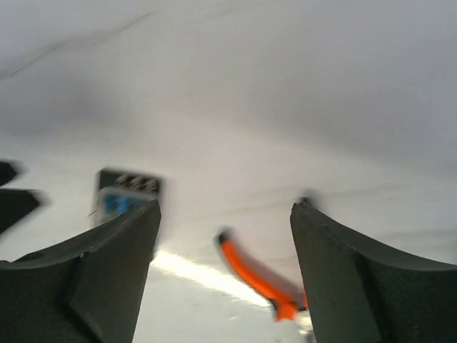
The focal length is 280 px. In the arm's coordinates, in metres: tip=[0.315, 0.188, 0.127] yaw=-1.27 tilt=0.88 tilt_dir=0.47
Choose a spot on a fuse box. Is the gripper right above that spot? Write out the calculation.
Fuse box: at (127, 194)
Spot straight below the gripper: (249, 191)
Offset right in the picture ≈ -0.126 m
Offset up in the picture ≈ -0.004 m
Picture right, in the arm's axes = (cos(yaw), sin(yaw)) = (cos(-1.27), sin(-1.27)) = (0.296, -0.955)
Picture up, in the arm's axes = (-sin(yaw), cos(yaw)) = (0.955, 0.296)
Move = offset right · picture right + offset up · picture up = -0.126 · (0.296, -0.955) + (-0.004) · (0.955, 0.296) = (-0.041, 0.119) m
Goal = tip + move = (0.315, 0.188) + (-0.041, 0.119) = (0.274, 0.307) m
Length of the move = √((-0.041)² + 0.119²) = 0.126 m
Lined up (within 0.02 m)? 0.126 ≥ 0.02, so no
